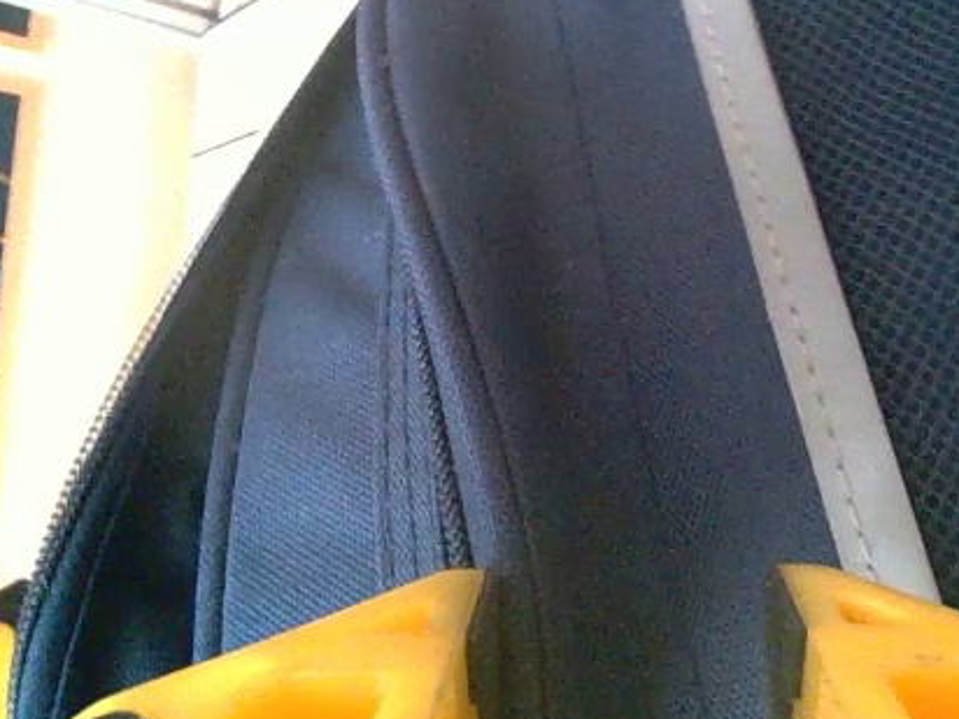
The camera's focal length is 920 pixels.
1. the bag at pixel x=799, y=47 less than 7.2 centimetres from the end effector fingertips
no
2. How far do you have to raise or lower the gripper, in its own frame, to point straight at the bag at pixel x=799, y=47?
4.0 centimetres up
